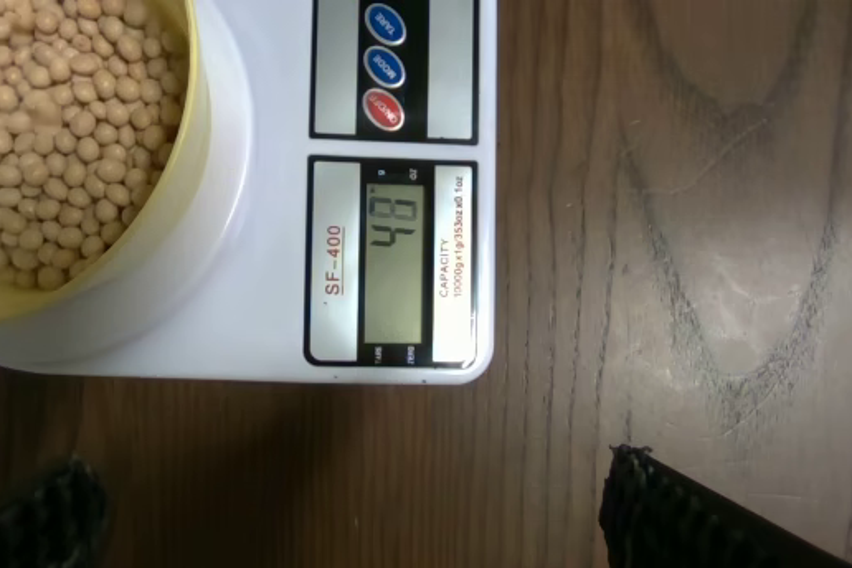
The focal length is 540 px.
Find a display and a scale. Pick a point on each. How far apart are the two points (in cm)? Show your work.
Display: at (393, 200), depth ≈ 17.6 cm
Scale: at (316, 279), depth ≈ 17.4 cm
Offset in the image plane ≈ 3.6 cm
Depth offset = 17.6 − 17.4 = 0.2 cm
Distance = √(offset in the image plane² + depth offset²) = √(3.6² + 0.2²) = 3.6 cm
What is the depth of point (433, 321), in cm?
17.4
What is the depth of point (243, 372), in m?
0.174
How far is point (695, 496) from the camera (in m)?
0.077
